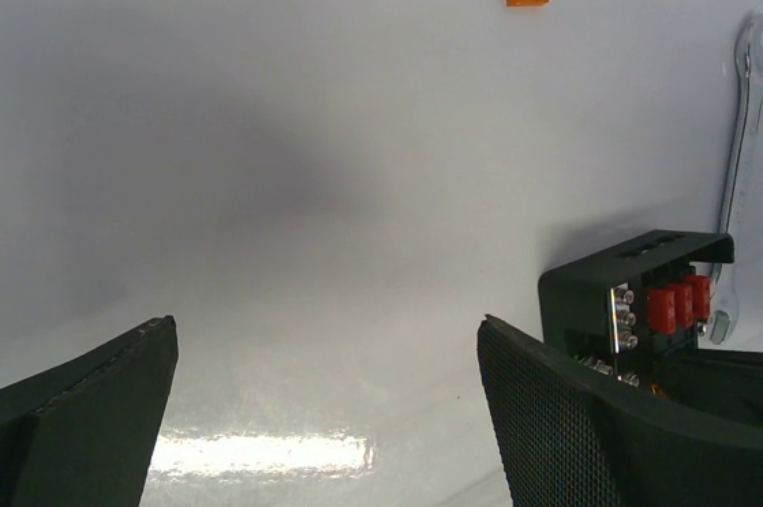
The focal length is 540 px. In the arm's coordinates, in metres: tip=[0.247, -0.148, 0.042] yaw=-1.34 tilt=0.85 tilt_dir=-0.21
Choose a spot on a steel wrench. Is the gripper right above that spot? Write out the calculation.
Steel wrench: pixel (737, 172)
Going straight down, the gripper lands at: (261, 300)
Offset right in the picture ~ 0.266 m
Offset up in the picture ~ 0.045 m
Picture right, in the arm's axes = (cos(yaw), sin(yaw)) = (cos(-1.34), sin(-1.34)) = (0.229, -0.973)
Picture up, in the arm's axes = (-sin(yaw), cos(yaw)) = (0.973, 0.229)
Move = offset right * picture right + offset up * picture up = 0.266 * (0.229, -0.973) + 0.045 * (0.973, 0.229) = (0.105, -0.249) m
Target = tip + move = (0.247, -0.148) + (0.105, -0.249) = (0.352, -0.397) m
Length of the move = sqrt(0.105**2 + (-0.249)**2) = 0.270 m
Lined up (within 0.02 m)? 0.270 >= 0.02, so no
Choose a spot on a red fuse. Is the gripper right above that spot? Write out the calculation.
Red fuse: pixel (661, 299)
Going straight down, the gripper lands at: (261, 300)
Offset right in the picture ~ 0.165 m
Offset up in the picture ~ -0.010 m
Picture right, in the arm's axes = (cos(yaw), sin(yaw)) = (cos(-1.34), sin(-1.34)) = (0.229, -0.973)
Picture up, in the arm's axes = (-sin(yaw), cos(yaw)) = (0.973, 0.229)
Move = offset right * picture right + offset up * picture up = 0.165 * (0.229, -0.973) + (-0.010) * (0.973, 0.229) = (0.028, -0.163) m
Target = tip + move = (0.247, -0.148) + (0.028, -0.163) = (0.275, -0.311) m
Length of the move = sqrt(0.028**2 + (-0.163)**2) = 0.165 m
Lined up (within 0.02 m)? 0.165 >= 0.02, so no
